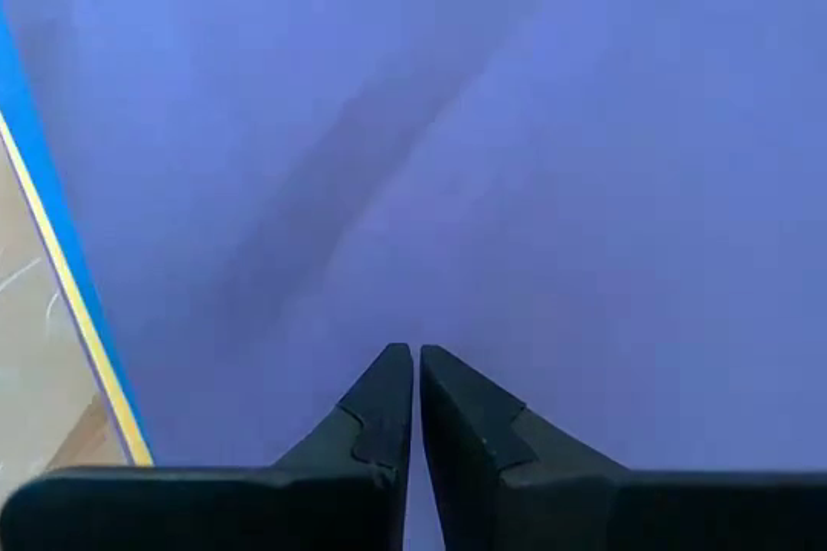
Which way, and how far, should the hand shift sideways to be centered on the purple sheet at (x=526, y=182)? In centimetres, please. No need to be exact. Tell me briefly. Best guess: 3 centimeters right.
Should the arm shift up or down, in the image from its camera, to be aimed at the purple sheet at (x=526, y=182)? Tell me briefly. Up, in its own frame.
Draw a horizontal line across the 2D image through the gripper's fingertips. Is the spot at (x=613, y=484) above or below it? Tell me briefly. The spot at (x=613, y=484) appears below the gripper's fingertips in the 2D image.
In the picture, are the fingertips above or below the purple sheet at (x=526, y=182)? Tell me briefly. The fingertips appear below the purple sheet at (x=526, y=182) in the picture.
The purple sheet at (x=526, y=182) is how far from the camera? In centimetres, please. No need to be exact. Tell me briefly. Looks like 13 centimeters.
